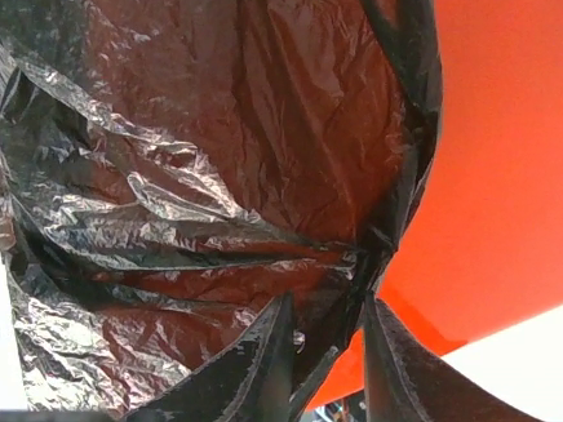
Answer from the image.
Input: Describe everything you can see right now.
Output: A thin, shiny black plastic sheet or bag, full of wrinkles, fills much of the left and middle of my view, and some orange-red shows through it. A smooth, bright orange-red surface is on the right, with white areas near the lower corners. My dark gripper fingers reach up from the bottom, close to the edge of the plastic.
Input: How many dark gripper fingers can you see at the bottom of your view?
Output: Two
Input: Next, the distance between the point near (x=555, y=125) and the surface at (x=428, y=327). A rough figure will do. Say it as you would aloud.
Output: one hundred twenty-three millimetres
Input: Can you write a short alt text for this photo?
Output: A thin, crinkled black plastic bag in front of a bright orange-red surface, with dark gripper fingers at the bottom.
